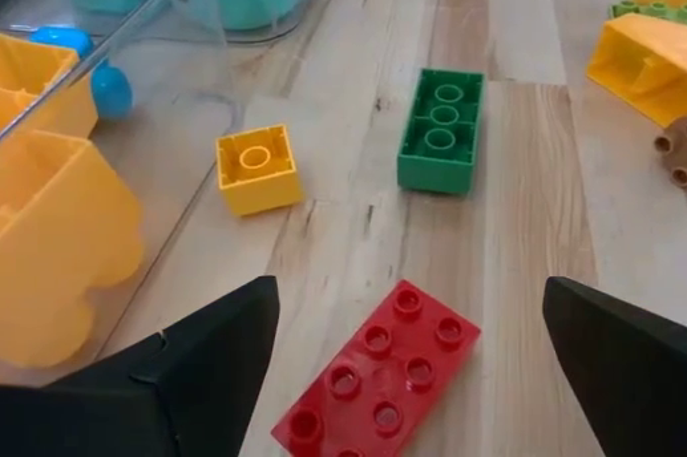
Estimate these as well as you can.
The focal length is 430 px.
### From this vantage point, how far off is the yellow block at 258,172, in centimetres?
18.6 cm

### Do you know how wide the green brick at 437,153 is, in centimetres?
3.2 cm

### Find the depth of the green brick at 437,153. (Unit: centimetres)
18.6 cm

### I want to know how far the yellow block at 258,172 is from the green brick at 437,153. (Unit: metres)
0.078 m

